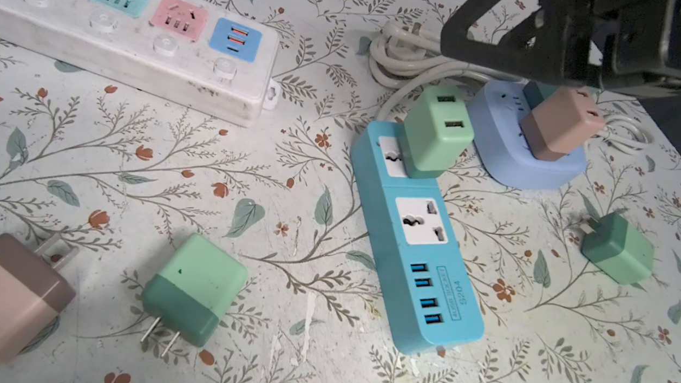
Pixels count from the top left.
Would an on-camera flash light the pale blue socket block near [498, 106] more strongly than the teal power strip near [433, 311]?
no
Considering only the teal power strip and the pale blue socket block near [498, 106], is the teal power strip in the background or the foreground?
the foreground
